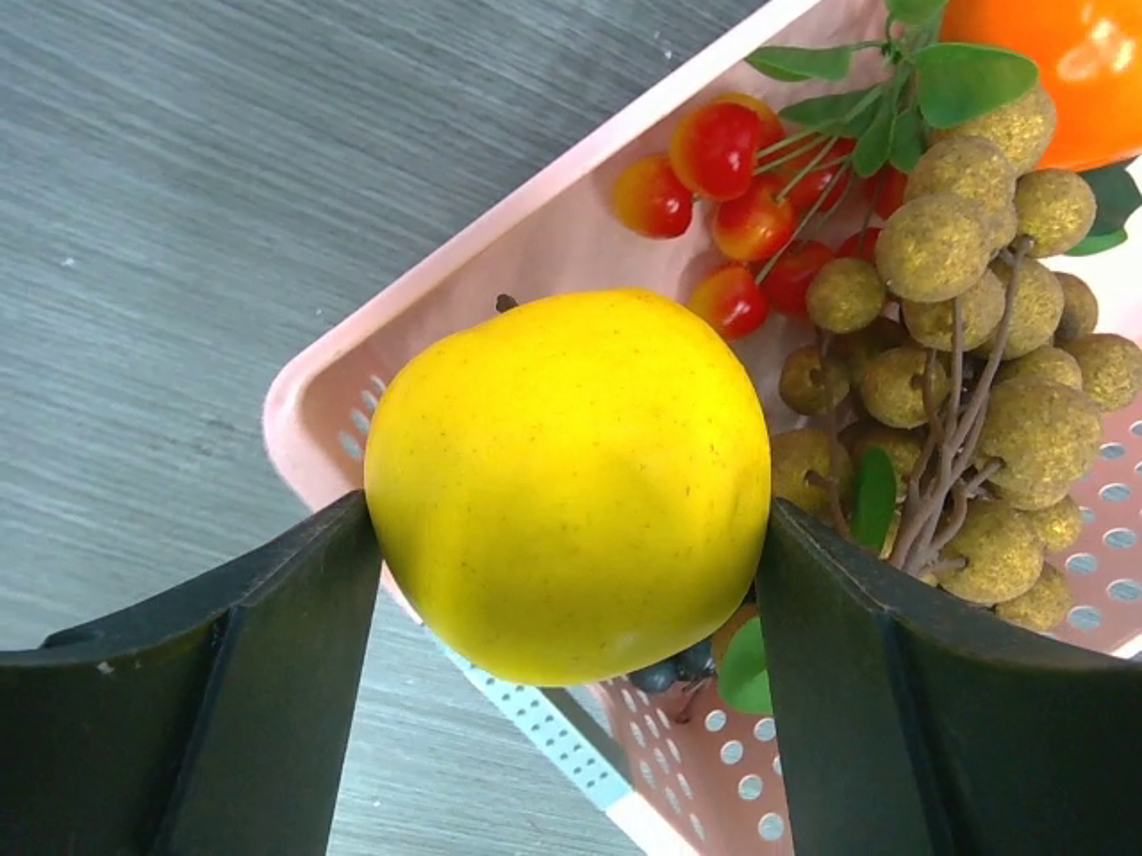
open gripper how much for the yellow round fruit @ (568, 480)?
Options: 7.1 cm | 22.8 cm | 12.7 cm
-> 7.1 cm
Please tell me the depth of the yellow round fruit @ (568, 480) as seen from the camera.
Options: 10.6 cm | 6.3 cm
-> 10.6 cm
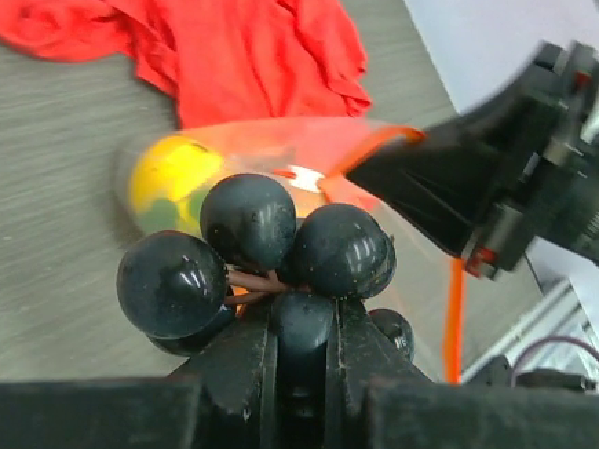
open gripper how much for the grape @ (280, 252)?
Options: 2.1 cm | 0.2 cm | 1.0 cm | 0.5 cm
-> 2.1 cm
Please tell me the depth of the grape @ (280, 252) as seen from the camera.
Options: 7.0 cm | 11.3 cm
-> 11.3 cm
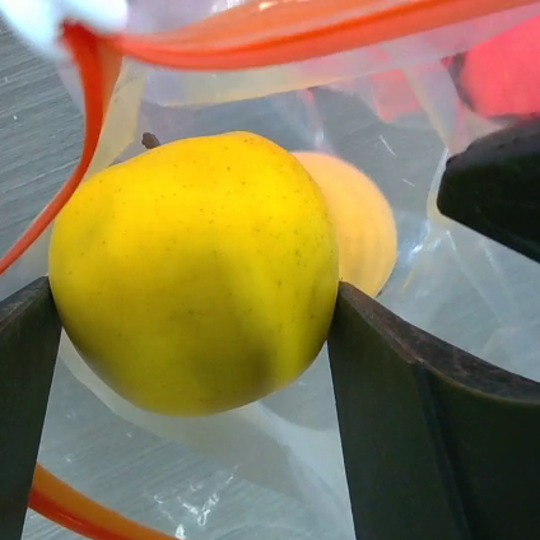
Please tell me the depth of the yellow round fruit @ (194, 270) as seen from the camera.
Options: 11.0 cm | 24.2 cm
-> 11.0 cm
